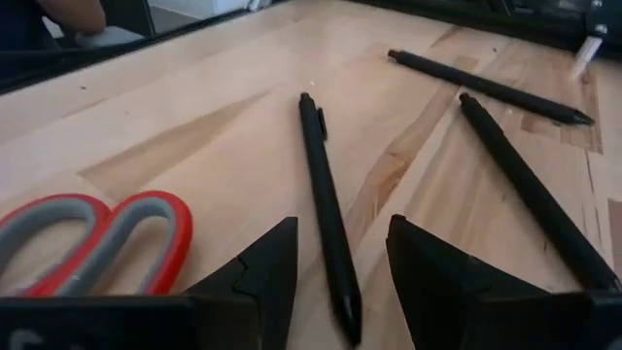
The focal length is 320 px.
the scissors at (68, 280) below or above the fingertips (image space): Below
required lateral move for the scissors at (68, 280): Left
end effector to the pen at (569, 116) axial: 4 inches
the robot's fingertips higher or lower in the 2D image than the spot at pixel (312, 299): Higher
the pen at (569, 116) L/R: Right
